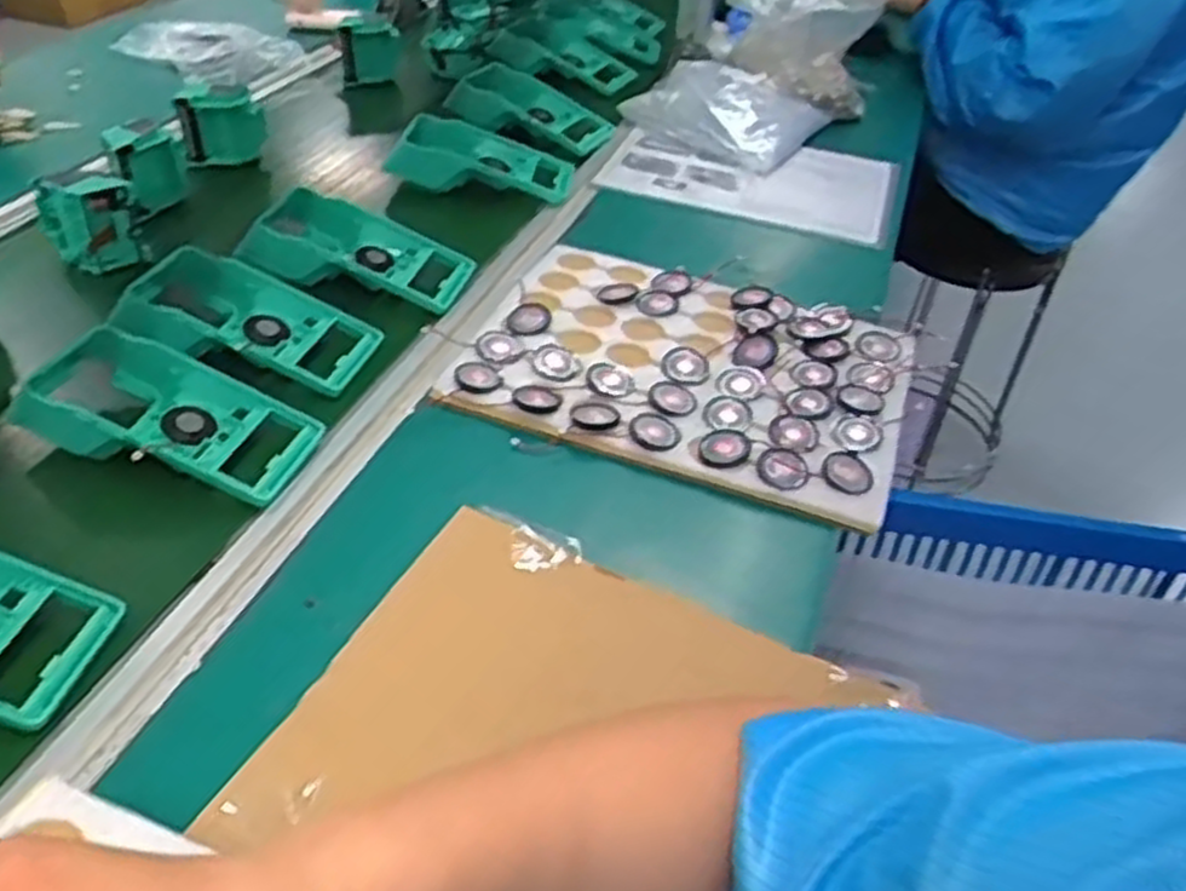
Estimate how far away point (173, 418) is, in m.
0.587
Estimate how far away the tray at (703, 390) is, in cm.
70.7
